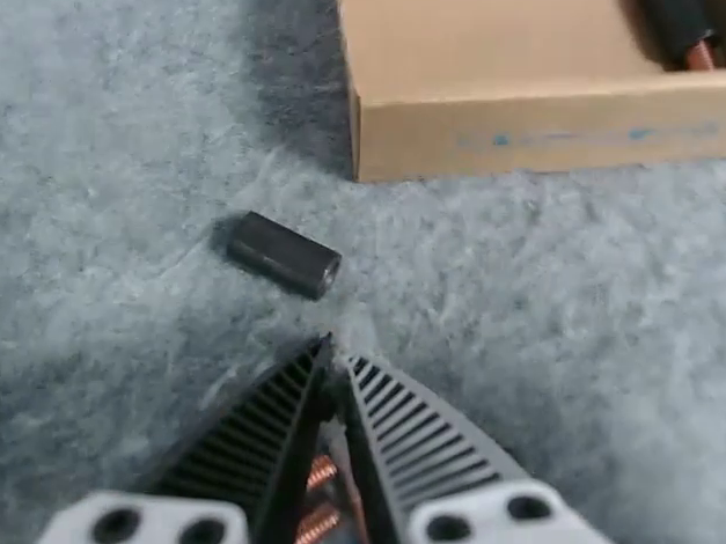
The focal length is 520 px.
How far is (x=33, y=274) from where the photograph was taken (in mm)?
173

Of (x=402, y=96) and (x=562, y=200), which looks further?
(x=562, y=200)

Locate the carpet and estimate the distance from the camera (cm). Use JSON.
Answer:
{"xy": [574, 317], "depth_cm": 17.1}

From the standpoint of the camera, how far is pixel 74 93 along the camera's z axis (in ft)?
0.631

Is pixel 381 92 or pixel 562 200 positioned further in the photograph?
pixel 562 200

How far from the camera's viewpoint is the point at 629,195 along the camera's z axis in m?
0.185

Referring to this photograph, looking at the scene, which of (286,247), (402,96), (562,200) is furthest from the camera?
(562,200)

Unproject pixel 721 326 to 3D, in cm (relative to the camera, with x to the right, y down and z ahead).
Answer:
(11.7, 1.8, 17.1)

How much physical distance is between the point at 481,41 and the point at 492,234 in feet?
0.262

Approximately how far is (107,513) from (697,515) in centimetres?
16.2

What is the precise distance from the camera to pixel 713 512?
15.5 cm

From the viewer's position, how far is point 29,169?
0.602 feet

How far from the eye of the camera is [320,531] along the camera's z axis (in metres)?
0.150

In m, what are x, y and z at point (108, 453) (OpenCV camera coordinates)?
(-0.077, 0.055, 0.159)

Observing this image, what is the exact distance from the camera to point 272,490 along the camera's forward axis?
0.273 ft

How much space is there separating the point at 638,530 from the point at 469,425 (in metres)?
0.097

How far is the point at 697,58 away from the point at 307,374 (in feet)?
0.613

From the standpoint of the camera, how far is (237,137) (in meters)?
0.189
